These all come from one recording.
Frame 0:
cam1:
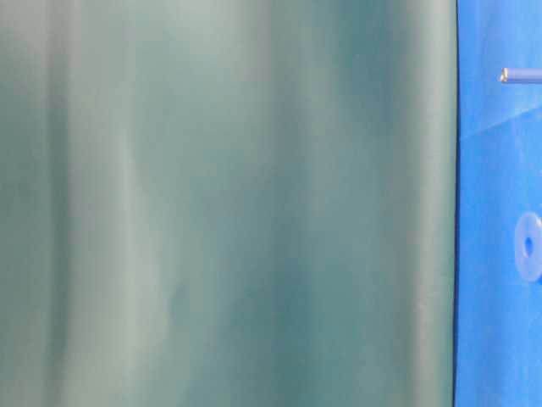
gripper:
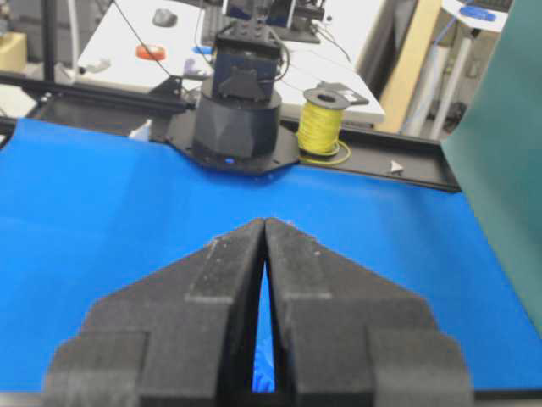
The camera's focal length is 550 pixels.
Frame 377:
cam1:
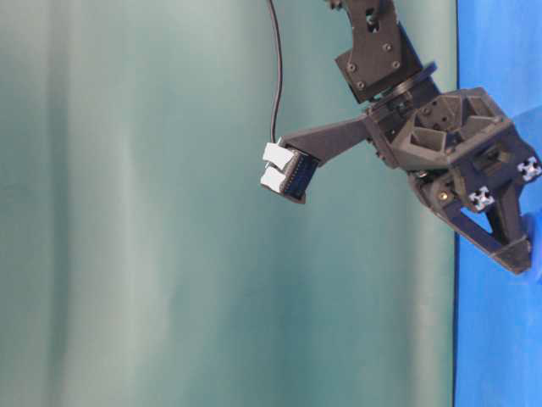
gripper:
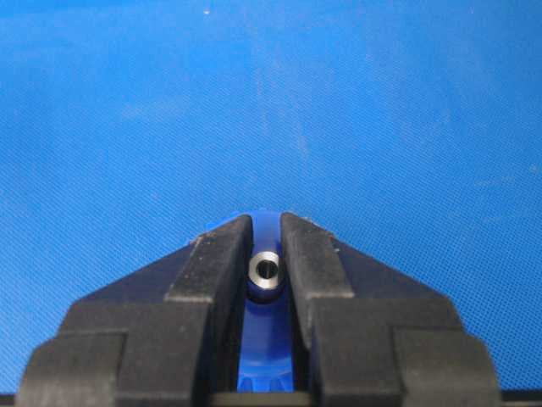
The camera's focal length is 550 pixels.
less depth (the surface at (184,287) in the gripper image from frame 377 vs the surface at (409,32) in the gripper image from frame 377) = surface at (184,287) in the gripper image from frame 377
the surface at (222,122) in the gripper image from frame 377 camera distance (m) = 0.233
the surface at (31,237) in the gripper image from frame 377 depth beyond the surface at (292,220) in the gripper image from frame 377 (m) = 0.061
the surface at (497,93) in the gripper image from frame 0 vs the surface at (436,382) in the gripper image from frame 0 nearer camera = surface at (436,382) in the gripper image from frame 0
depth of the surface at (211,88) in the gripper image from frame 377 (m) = 0.241
